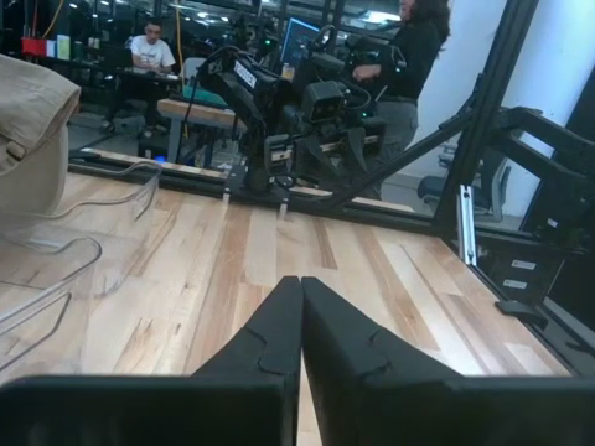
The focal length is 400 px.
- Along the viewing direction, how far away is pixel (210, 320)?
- About 395 millimetres.
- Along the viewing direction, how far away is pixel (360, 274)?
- About 563 millimetres.
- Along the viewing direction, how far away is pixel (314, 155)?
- About 596 millimetres.
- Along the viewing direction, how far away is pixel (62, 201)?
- About 578 millimetres.
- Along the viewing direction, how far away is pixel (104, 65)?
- About 3968 millimetres.
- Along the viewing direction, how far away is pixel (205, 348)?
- About 355 millimetres.
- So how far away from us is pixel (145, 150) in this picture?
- About 2572 millimetres.
